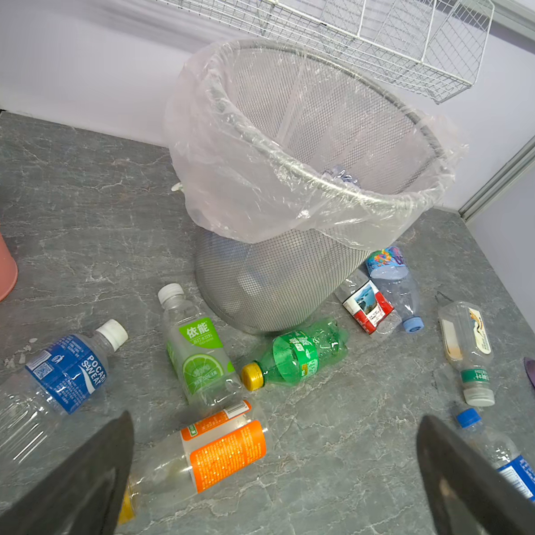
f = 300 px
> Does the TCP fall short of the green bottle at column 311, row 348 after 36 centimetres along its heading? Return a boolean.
false
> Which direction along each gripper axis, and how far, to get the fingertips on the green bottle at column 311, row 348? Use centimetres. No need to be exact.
The gripper should go 6 centimetres right, 18 centimetres down and 25 centimetres forward.
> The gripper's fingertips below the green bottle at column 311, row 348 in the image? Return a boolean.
True.
